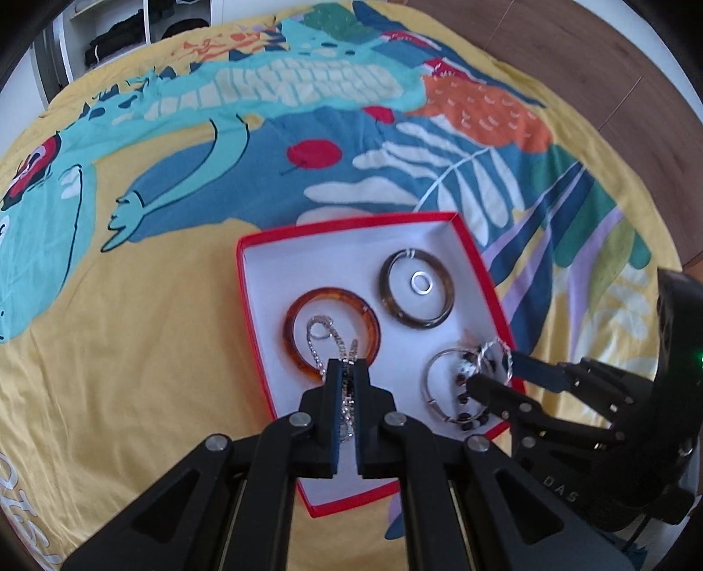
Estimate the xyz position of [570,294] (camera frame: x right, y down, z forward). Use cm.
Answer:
(30.0, -0.2, 27.5)

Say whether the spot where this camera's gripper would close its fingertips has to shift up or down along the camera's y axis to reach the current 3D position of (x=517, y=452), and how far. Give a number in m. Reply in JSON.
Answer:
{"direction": "down", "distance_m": 0.034}

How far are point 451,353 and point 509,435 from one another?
113 millimetres

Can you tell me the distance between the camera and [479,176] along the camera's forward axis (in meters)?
0.314

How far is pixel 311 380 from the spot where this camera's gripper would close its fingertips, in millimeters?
75

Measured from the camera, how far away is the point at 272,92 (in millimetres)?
303

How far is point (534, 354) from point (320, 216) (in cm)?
26.0

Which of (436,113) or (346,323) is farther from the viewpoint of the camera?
(436,113)

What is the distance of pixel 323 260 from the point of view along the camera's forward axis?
9.01 inches

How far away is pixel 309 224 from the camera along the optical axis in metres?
0.197

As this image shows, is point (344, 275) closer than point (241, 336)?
No

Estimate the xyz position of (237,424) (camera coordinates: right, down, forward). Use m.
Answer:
(-0.082, 0.095, 0.172)

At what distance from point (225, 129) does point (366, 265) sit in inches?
9.78

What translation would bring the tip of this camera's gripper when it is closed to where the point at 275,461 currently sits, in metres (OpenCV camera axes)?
(-0.018, 0.008, -0.072)

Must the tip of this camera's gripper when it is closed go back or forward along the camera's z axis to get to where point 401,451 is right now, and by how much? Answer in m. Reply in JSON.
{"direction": "back", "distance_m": 0.064}

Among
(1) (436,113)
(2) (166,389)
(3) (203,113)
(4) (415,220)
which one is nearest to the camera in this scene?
(2) (166,389)

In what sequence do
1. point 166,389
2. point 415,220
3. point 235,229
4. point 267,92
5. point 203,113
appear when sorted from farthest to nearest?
point 267,92 > point 203,113 > point 415,220 > point 235,229 > point 166,389

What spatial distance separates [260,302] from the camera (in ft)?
0.677

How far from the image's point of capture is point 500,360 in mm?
210

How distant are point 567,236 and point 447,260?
0.233m

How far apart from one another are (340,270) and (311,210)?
0.199ft

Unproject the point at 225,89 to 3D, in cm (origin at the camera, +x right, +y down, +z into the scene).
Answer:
(-19.1, -32.3, 29.6)

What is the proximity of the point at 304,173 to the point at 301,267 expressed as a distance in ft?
0.364

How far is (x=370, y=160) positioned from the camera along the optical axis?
0.277 metres

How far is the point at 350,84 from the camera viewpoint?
0.357 metres

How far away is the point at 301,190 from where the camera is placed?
0.799ft
